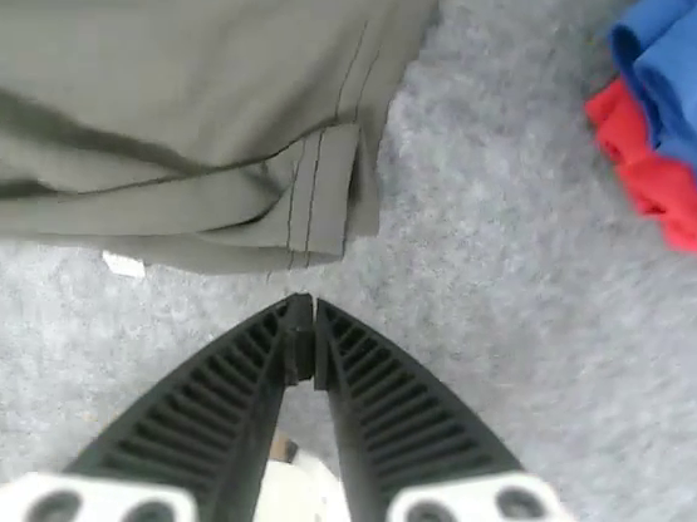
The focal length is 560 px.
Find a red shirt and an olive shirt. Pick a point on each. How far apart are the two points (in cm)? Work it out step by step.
Red shirt: pixel (666, 188), depth ≈ 19.4 cm
Olive shirt: pixel (152, 70), depth ≈ 20.0 cm
Difference across the image ≈ 18.2 cm
Depth difference = 20.0 − 19.4 = 0.6 cm
Straight-line distance = √(difference across the image² + depth difference²) = √(18.2² + 0.6²) = 18.2 cm
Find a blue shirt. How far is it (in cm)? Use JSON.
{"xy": [691, 39], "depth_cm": 15.5}
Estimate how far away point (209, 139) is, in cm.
20.7
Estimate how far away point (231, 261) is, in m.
0.21
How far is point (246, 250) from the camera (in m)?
0.21
